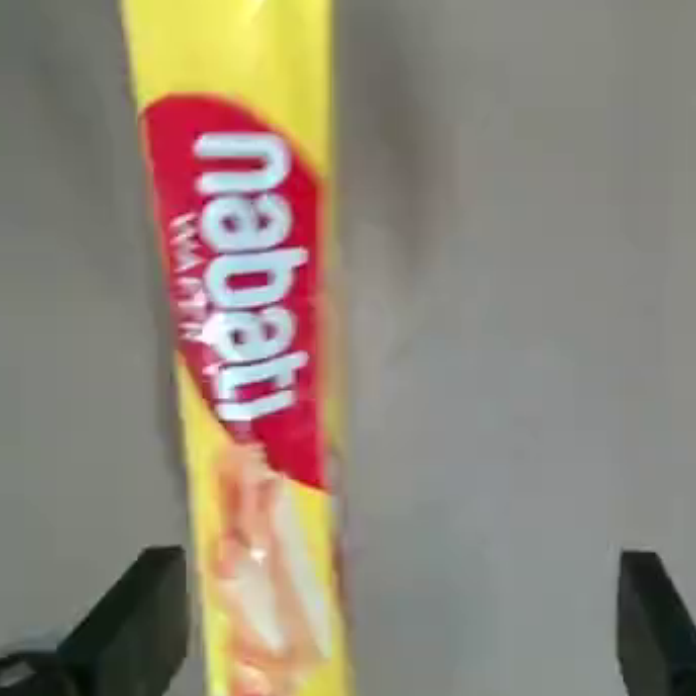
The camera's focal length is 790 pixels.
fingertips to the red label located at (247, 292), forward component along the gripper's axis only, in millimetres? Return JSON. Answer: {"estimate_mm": 7}
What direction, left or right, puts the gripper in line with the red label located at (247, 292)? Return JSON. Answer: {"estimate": "left"}
